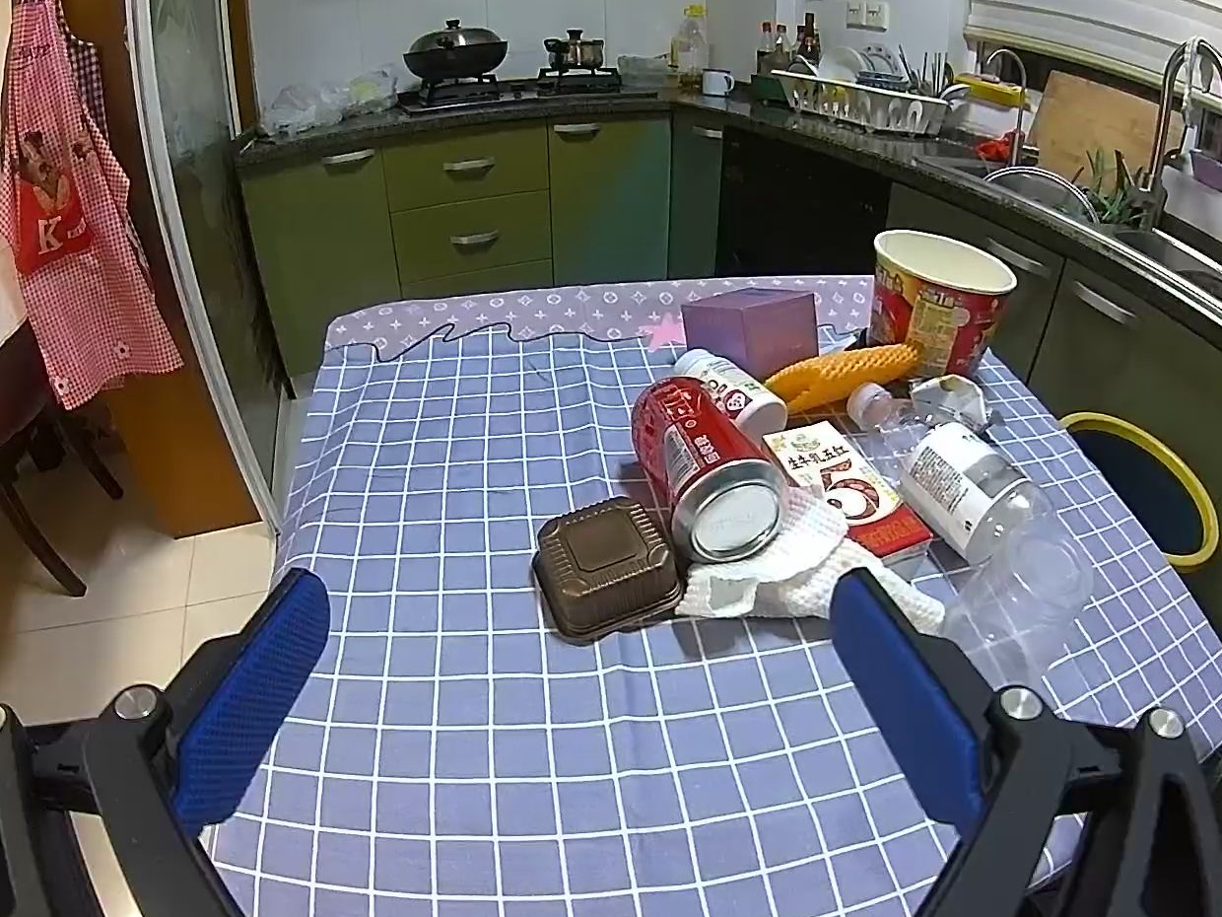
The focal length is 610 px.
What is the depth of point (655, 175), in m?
1.754
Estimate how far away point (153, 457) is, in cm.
111.8
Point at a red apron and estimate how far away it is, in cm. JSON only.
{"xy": [93, 315], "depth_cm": 82.2}
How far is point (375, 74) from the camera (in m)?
1.719
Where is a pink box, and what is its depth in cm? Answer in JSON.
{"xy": [767, 328], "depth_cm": 42.2}
